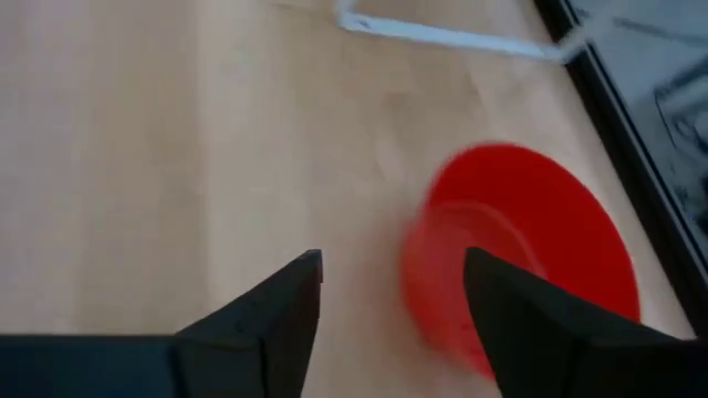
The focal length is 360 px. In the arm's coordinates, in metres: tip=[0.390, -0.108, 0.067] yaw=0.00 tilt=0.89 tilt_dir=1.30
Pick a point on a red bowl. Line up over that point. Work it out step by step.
Red bowl: at (510, 206)
Spot straight below the gripper: (333, 304)
Gap right in the picture ~ 0.103 m
Gap up in the picture ~ 0.061 m
Picture right, in the arm's axes = (cos(yaw), sin(yaw)) = (cos(0.00), sin(0.00)) = (1.000, 0.000)
Picture up, in the arm's axes = (-sin(yaw), cos(yaw)) = (0.000, 1.000)
Move = gap right * picture right + gap up * picture up = 0.103 * (1.000, 0.000) + 0.061 * (0.000, 1.000) = (0.103, 0.061) m
Target = tip + move = (0.390, -0.108) + (0.103, 0.061) = (0.493, -0.047) m
Length of the move = sqrt(0.103**2 + 0.061**2) = 0.120 m
Lined up already (within 0.02 m)? 0.120 >= 0.02, so no
